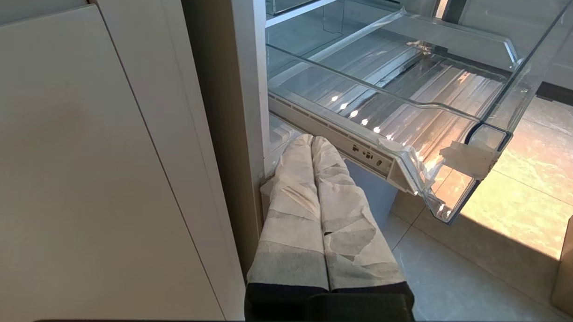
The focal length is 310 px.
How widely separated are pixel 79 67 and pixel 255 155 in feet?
0.764

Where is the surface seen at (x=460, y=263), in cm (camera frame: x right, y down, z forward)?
(68.5, 40.5, 119.3)

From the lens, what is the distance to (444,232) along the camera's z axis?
128.1 centimetres

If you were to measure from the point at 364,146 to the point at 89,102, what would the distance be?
279 millimetres

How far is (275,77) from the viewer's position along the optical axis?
0.456 meters

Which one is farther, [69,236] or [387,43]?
[387,43]

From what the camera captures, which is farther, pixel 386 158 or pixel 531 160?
pixel 531 160

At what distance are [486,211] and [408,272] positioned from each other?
0.509 metres

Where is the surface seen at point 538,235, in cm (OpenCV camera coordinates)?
(105.8, 31.3, 127.3)

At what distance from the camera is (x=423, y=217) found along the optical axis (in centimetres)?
133.6

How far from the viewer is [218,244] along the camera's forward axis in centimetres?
49.2

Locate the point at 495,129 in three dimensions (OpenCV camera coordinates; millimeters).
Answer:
(233, -35, 340)

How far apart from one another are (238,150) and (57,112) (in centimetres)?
21.2

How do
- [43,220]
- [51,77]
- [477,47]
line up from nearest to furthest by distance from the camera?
1. [51,77]
2. [43,220]
3. [477,47]

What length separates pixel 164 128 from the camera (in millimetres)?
299

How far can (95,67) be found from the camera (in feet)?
0.738

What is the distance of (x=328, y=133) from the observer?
39.3 cm

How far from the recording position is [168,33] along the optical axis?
0.255m

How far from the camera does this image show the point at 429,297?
43.37 inches

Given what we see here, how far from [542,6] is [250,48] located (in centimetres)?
55.5

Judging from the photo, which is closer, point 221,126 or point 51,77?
point 51,77

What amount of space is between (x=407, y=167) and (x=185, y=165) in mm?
251

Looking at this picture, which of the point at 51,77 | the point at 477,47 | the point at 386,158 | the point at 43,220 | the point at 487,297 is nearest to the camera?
the point at 51,77
